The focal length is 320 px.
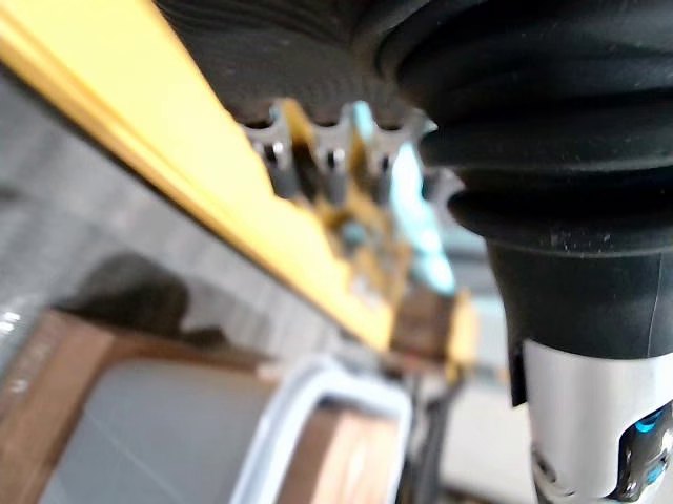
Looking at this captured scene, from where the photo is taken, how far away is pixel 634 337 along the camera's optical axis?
92 mm

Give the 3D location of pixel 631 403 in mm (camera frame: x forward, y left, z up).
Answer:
(100, -90, -44)

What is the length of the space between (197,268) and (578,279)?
677 mm

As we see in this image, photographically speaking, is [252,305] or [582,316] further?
[252,305]

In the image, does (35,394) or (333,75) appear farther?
(35,394)

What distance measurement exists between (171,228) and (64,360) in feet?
0.856

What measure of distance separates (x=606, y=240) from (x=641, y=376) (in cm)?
7.0

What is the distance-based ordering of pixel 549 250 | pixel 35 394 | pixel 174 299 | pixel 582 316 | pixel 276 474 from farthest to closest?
pixel 174 299
pixel 35 394
pixel 276 474
pixel 582 316
pixel 549 250

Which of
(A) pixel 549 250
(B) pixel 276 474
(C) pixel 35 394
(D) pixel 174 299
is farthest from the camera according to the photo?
(D) pixel 174 299

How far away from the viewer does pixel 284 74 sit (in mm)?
83

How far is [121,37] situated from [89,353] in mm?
393

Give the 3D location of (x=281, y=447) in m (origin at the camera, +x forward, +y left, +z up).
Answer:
(0.263, 0.053, -0.152)

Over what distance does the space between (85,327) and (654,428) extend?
0.596 meters

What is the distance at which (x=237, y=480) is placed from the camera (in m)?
0.266

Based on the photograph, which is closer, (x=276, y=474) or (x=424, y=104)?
(x=424, y=104)

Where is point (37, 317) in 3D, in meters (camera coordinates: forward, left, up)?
(0.452, 0.440, -0.078)

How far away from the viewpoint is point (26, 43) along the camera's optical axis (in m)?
0.298

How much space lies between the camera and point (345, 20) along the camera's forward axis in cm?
6.6

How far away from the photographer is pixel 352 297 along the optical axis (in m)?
0.886

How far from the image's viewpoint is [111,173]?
500mm

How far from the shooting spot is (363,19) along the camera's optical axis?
6.5cm

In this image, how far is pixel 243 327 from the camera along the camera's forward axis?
0.796 metres

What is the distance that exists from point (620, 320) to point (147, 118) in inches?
18.67
